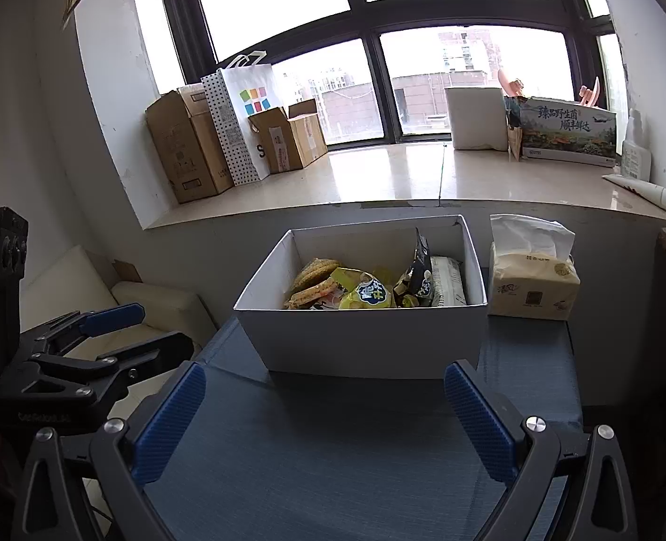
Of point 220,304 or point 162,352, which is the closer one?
point 162,352

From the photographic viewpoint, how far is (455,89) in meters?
0.607

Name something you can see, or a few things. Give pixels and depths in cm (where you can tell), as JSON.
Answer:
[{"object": "white box", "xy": [365, 336], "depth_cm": 30.7}, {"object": "printed carton", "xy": [568, 129]}, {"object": "tissue pack", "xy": [532, 285], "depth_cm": 32.3}, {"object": "dark packet", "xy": [419, 270], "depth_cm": 33.1}]

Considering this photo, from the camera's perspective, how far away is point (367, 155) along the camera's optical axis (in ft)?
2.755

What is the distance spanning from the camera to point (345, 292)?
0.397 metres

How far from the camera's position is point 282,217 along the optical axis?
59.5cm

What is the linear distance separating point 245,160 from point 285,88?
1.233 ft

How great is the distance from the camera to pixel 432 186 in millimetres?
508

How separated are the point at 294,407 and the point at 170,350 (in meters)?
0.251

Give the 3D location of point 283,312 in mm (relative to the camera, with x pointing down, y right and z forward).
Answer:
(46, -54, 314)

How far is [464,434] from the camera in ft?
0.837

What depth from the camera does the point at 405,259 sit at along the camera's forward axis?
1.541ft

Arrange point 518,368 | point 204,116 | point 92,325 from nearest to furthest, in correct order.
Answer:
point 92,325
point 518,368
point 204,116

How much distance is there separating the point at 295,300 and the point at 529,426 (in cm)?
38.8

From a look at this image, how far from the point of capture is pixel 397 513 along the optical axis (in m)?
0.202

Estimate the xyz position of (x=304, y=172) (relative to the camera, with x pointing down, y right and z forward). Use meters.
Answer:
(-0.288, -0.082, 0.813)

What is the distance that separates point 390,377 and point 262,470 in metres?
0.195

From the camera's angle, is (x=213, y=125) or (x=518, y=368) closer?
(x=518, y=368)
